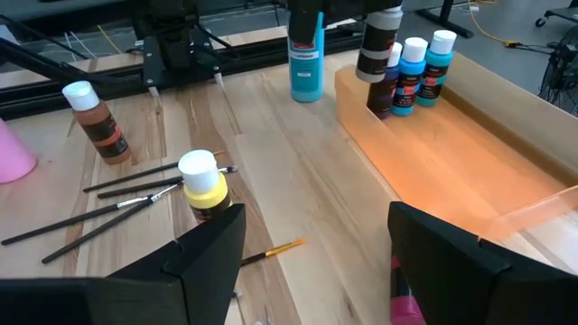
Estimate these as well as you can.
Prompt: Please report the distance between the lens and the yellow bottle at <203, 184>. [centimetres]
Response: Estimated at 21.9 cm.

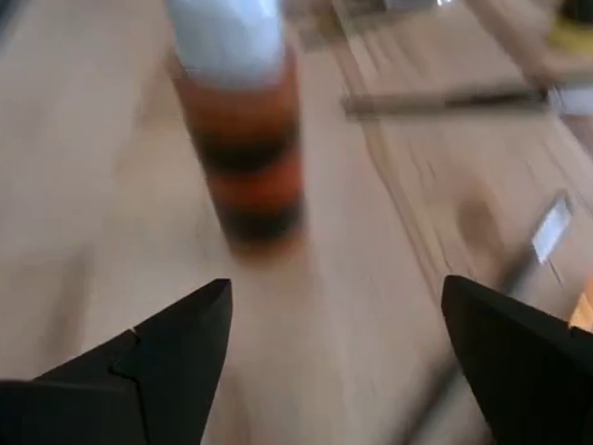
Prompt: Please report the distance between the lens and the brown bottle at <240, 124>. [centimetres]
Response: Estimated at 10.3 cm.

